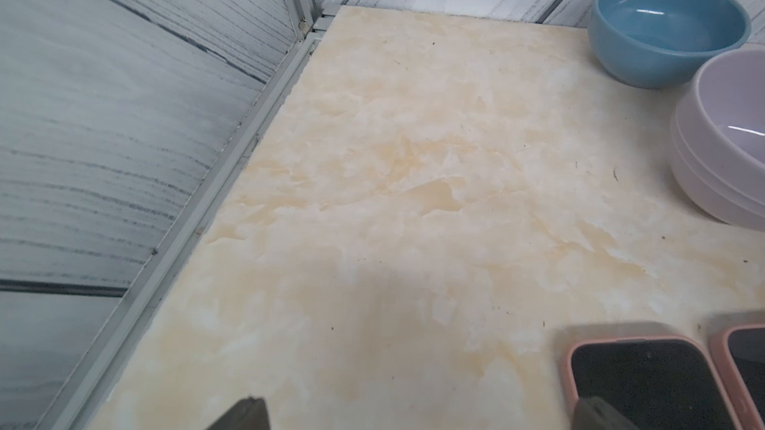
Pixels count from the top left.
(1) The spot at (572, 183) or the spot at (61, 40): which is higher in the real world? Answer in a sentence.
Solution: The one that's higher is the spot at (61, 40).
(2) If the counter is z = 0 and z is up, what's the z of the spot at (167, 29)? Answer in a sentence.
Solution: The spot at (167, 29) is 4.3 cm above the counter.
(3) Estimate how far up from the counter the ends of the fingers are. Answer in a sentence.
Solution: To bring its tips level with the counter, the hand must descend 8.4 cm.
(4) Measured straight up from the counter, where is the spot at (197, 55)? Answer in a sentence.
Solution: The spot at (197, 55) is 1.7 cm above the counter.
